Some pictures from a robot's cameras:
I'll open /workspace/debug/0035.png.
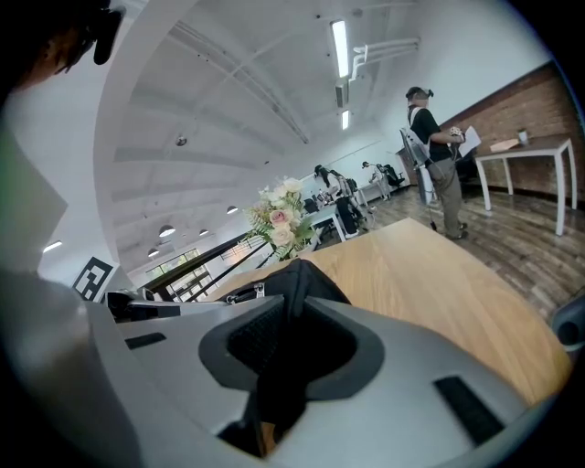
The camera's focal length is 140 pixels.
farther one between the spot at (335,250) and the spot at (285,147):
The spot at (285,147)
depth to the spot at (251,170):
5.61 meters
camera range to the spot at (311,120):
3.74 meters
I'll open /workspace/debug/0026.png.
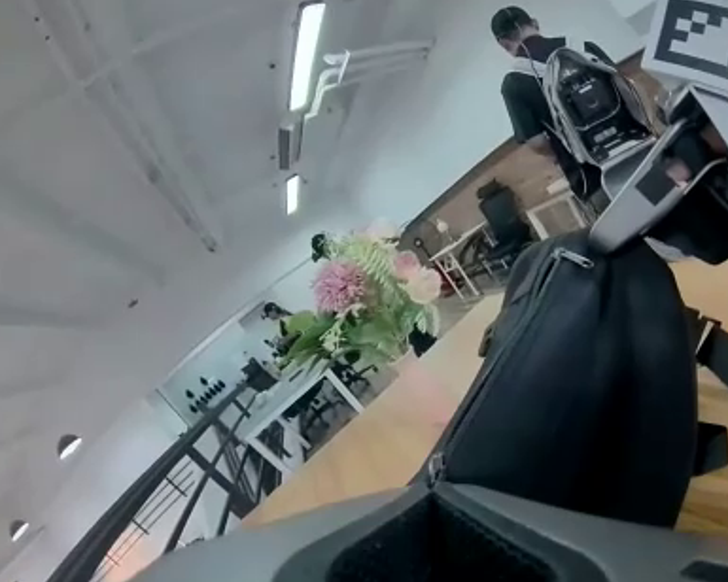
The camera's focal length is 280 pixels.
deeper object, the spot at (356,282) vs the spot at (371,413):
The spot at (371,413)
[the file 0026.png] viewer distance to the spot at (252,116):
3.25 meters
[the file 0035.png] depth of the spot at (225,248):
1.21 meters
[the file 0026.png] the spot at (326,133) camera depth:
3.84 meters
